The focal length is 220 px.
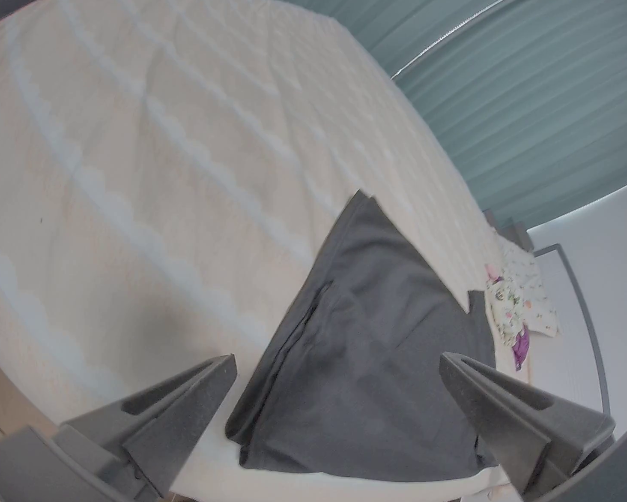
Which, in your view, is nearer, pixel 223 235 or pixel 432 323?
pixel 223 235

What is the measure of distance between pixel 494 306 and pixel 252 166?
0.772 m

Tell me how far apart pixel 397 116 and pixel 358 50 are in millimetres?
437

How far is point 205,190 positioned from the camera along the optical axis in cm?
15.5

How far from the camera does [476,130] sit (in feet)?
3.823

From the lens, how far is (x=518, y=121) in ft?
3.199

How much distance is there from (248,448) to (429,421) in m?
0.225

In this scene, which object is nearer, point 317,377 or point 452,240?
point 317,377

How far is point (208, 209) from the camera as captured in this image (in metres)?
0.153

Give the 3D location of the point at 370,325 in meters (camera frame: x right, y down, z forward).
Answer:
(0.054, 0.072, 0.203)

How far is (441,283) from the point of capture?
351 millimetres

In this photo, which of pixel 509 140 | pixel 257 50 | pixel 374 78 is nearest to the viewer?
pixel 257 50

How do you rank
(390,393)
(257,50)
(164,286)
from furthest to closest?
(257,50), (390,393), (164,286)

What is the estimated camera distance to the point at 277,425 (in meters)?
0.120

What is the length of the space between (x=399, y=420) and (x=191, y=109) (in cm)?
35.5

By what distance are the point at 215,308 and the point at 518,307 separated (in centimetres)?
100.9

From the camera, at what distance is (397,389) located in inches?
7.67

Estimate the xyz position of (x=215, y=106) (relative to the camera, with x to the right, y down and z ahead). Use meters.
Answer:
(-0.097, -0.138, 0.184)

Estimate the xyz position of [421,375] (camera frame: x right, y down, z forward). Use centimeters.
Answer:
(13.0, 15.3, 23.2)

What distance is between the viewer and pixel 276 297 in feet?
0.545

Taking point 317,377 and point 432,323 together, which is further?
point 432,323

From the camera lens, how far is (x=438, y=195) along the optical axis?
1.819 ft

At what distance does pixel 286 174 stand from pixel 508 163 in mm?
1842
